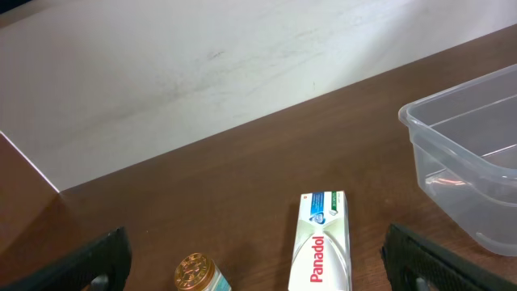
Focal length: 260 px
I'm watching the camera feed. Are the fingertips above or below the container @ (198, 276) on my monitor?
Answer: The fingertips appear above the container @ (198, 276) in the shot.
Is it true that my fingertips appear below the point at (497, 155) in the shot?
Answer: Yes.
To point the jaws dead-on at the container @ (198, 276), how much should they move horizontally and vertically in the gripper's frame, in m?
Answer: The gripper should go 0.052 metres left and 0.131 metres down.
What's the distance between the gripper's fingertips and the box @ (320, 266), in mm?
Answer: I estimate 166 millimetres.
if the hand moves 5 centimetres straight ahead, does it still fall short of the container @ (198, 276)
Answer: yes
